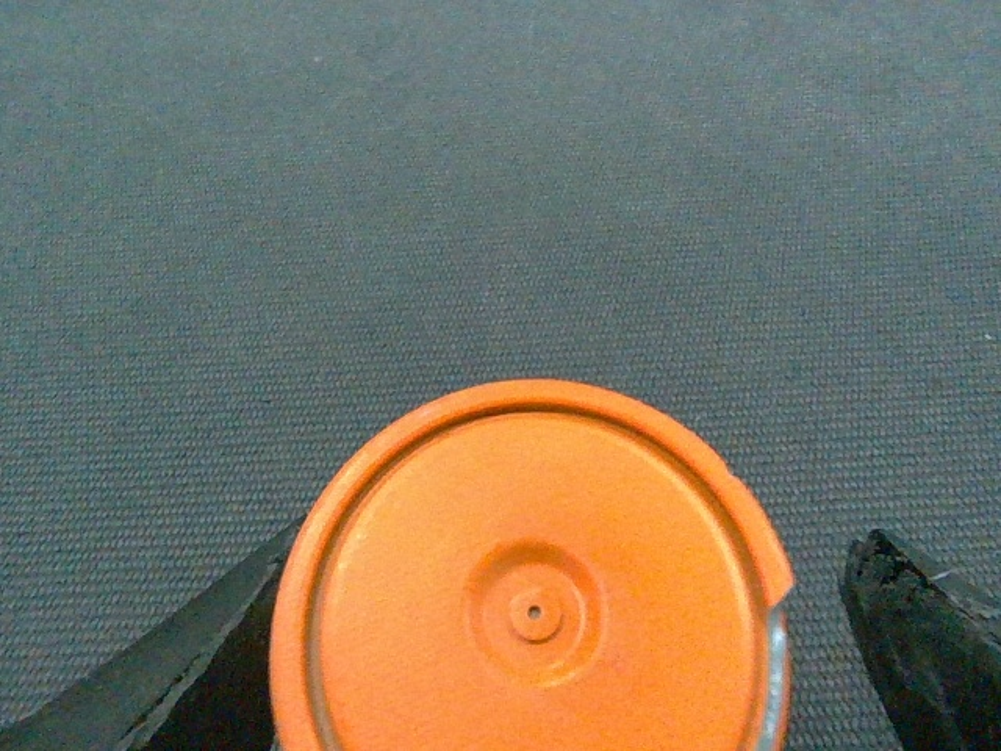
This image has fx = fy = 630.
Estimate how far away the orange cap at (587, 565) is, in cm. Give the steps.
Actual size ≈ 5.6 cm
Edges: (287, 565), (789, 565)
Size in the image = 789 - 287 = 502 px
Distance = focal length · actual size / size in the image = 630 · 5.6 / 502 = 7.0 cm
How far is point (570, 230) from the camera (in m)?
0.192
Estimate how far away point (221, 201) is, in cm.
20.8
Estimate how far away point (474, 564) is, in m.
0.070
